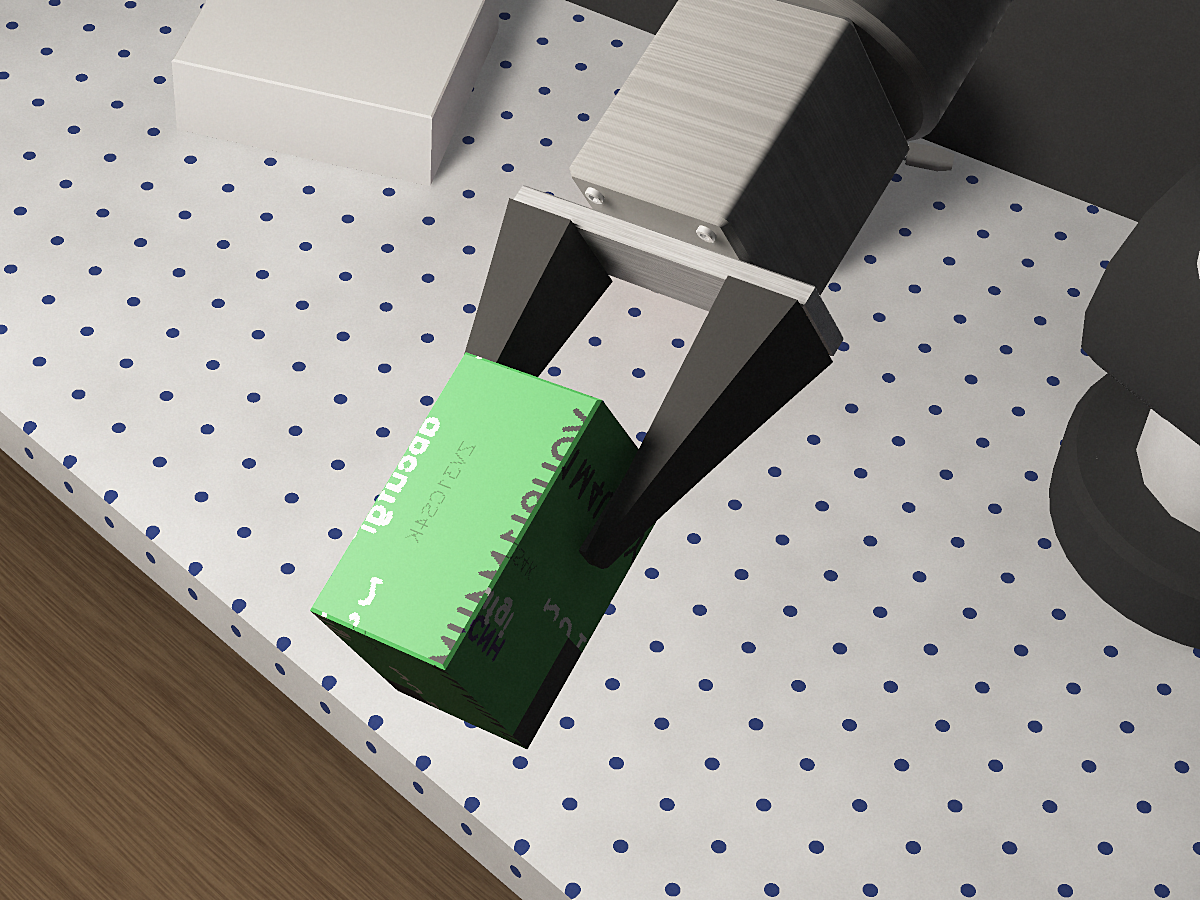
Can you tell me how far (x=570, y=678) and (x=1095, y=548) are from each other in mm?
202

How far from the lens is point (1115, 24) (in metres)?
1.01

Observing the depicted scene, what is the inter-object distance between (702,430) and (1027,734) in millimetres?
355

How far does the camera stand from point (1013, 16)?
102.7 cm

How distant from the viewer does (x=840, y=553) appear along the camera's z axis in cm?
93.7

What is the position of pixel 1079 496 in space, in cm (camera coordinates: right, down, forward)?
(17.9, 1.7, 92.1)

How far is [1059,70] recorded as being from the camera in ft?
3.39

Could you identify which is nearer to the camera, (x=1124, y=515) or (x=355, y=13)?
(x=1124, y=515)

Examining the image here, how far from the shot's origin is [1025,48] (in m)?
1.03

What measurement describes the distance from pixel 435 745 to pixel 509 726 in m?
0.29

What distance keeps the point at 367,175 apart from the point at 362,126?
0.03 m

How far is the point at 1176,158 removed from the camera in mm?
1036

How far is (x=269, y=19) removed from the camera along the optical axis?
3.462ft

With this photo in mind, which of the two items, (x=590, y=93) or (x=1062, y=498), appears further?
(x=590, y=93)

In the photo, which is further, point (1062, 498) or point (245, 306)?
point (245, 306)

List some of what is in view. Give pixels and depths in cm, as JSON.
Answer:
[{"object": "box", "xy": [486, 550], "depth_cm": 55.8}]

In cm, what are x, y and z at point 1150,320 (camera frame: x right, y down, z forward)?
(19.2, -4.5, 86.1)

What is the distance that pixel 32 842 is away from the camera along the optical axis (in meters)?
1.61
